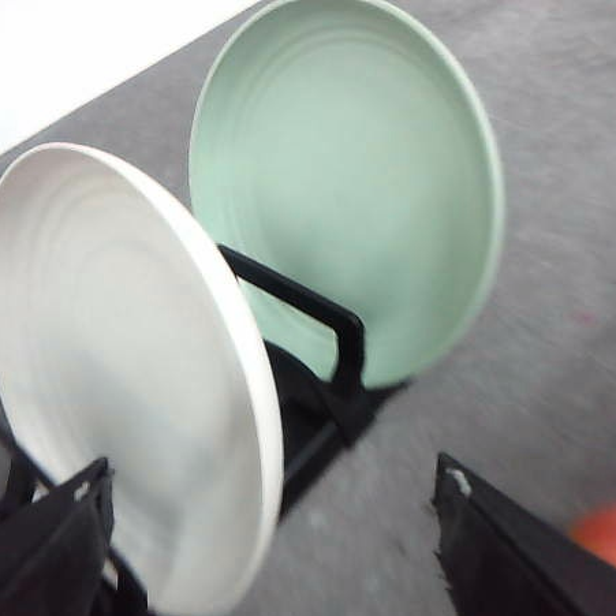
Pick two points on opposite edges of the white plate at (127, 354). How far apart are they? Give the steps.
Real size ≈ 20.0 cm
Edge pixels: (31, 150), (236, 601)
Size in pixels = √((236 − 31)² + (601 − 150)²) = 495 px
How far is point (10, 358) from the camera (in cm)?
33.6
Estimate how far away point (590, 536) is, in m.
0.234
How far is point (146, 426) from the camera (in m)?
0.293
